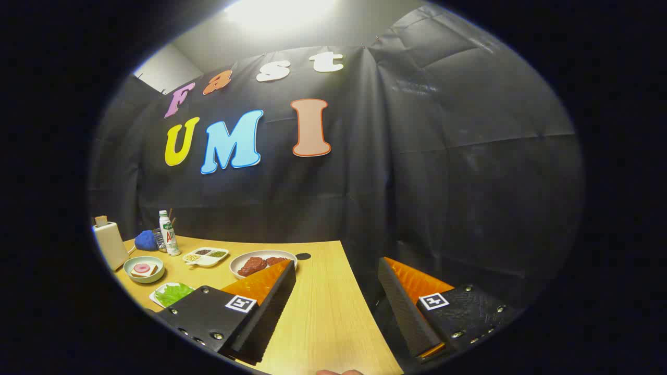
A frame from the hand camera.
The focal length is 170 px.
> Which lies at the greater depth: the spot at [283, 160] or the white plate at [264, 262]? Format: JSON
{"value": "spot at [283, 160]"}
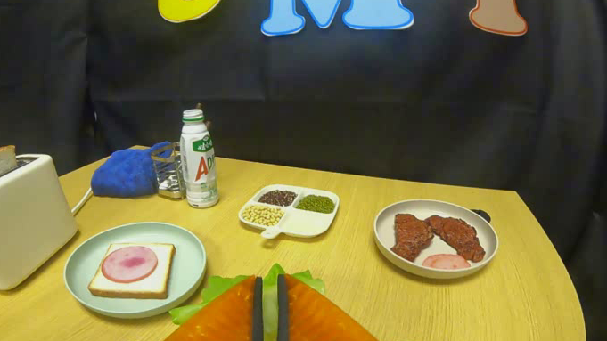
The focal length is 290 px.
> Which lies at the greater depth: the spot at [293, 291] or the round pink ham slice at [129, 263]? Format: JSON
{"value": "round pink ham slice at [129, 263]"}
